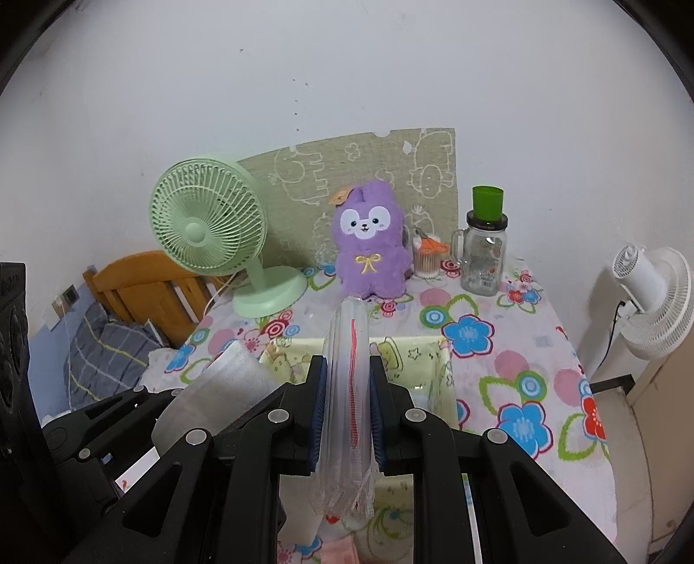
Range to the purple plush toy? About 18.1 inches
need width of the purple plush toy About 4.9 inches
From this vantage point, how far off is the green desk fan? About 13.8 inches
